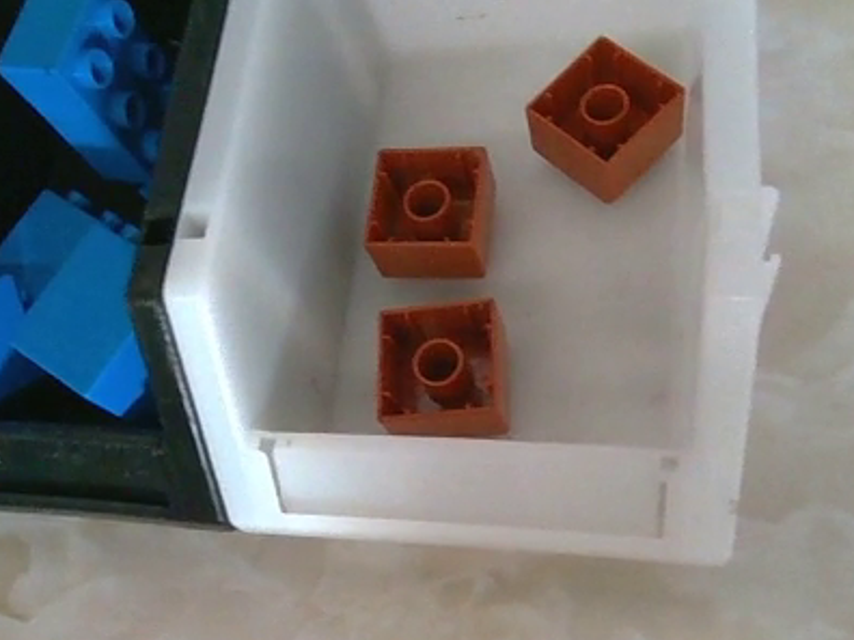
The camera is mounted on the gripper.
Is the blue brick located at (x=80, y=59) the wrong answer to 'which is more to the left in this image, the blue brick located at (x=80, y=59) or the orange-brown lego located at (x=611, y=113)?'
No.
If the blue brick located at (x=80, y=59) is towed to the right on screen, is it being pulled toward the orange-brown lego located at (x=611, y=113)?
Yes.
